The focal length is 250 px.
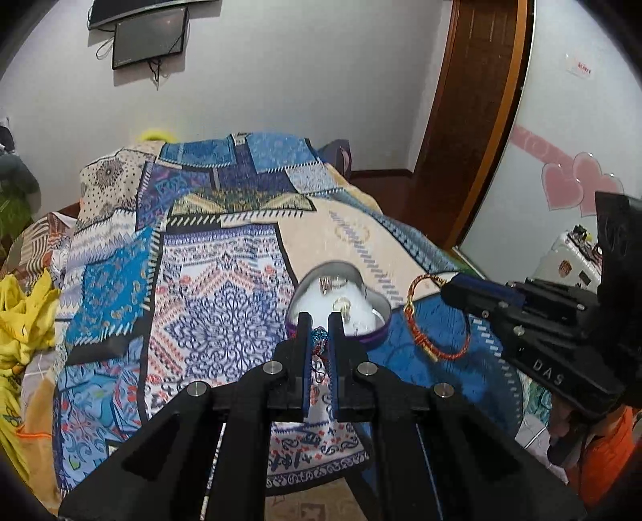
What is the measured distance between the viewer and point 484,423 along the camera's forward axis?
46 millimetres

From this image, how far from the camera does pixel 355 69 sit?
1285 millimetres

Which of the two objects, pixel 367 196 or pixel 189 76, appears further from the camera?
pixel 189 76

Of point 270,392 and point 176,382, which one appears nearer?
point 270,392

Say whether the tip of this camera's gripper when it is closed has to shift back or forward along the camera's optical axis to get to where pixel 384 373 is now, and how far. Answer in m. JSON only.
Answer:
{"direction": "back", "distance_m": 0.056}

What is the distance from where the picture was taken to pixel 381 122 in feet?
5.550

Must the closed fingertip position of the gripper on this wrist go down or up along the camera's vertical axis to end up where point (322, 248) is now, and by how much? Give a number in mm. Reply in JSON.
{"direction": "up", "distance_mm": 48}

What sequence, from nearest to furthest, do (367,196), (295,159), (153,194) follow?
1. (153,194)
2. (367,196)
3. (295,159)

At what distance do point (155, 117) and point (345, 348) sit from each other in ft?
4.894

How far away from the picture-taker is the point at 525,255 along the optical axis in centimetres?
84.1

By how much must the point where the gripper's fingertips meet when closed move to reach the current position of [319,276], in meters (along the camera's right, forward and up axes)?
(-0.003, 0.138, 0.015)

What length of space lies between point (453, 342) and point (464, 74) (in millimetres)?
2051

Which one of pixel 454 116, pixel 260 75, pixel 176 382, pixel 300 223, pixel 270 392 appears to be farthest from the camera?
pixel 454 116

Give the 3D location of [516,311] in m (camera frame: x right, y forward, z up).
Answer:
(0.115, 0.109, -0.031)

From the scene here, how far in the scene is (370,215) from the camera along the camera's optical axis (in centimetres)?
42.4

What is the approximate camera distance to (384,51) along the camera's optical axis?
4.095ft

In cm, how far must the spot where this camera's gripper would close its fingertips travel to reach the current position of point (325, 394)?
10.3

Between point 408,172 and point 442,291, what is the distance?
231.2cm

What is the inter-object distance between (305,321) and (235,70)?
146.4 centimetres

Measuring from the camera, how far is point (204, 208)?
0.344 meters

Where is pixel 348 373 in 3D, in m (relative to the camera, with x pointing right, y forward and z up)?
(0.009, 0.079, -0.040)

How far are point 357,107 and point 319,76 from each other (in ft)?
1.275

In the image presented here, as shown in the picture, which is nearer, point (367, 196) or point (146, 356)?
point (146, 356)

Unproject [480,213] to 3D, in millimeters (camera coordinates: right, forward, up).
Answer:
(804, 1052, 228)

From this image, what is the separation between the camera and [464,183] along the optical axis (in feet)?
5.256

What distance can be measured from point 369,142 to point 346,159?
1.628 ft

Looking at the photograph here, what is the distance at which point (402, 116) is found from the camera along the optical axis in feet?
5.652
